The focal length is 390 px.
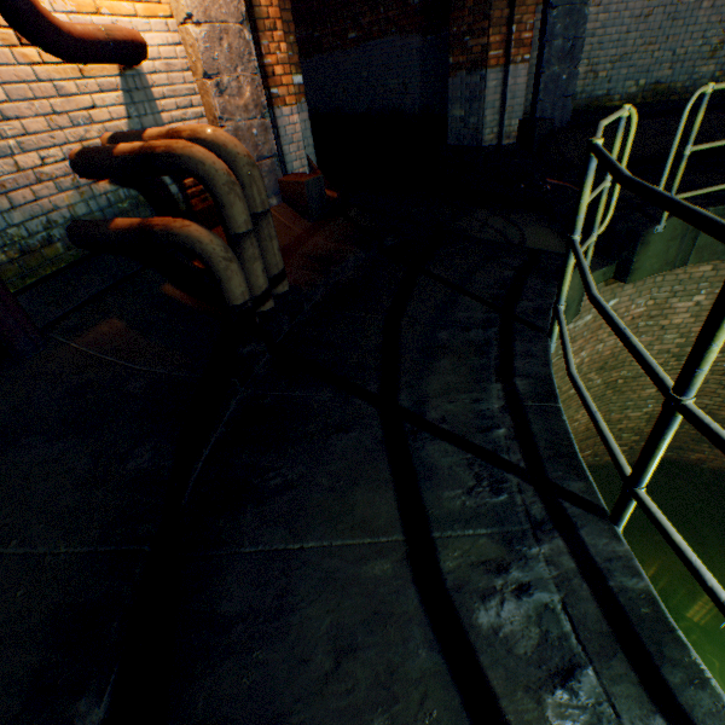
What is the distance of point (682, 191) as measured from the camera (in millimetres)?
4897

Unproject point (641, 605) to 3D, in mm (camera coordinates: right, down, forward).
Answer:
(1011, 883, 1370)

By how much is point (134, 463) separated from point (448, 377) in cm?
186

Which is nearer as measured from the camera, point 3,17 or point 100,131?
point 3,17

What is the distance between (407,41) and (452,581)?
9764 millimetres

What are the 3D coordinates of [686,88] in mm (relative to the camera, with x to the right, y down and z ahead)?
(5543, -4659, 6499)

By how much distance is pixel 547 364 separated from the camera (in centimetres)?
249

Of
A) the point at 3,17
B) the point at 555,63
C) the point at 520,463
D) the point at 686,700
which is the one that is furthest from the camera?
the point at 555,63

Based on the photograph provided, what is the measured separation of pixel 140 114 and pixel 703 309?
24.0 ft

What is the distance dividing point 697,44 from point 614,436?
664 centimetres

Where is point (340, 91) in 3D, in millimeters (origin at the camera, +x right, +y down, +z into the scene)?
(-575, -7200, 10352)

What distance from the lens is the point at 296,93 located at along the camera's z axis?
15.4 feet

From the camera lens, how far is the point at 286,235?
438 centimetres

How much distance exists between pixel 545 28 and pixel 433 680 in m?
8.01

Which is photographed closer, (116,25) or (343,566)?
(343,566)

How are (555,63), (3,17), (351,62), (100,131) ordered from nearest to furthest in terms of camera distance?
(3,17)
(100,131)
(555,63)
(351,62)

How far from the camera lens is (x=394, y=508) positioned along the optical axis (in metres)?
1.80

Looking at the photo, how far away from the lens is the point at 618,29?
6.09m

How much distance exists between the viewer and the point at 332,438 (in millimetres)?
2195

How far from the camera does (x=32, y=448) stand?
207 centimetres

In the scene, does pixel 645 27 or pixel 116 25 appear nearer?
pixel 116 25

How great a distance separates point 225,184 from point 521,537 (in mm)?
2757

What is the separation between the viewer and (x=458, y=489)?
6.02 ft
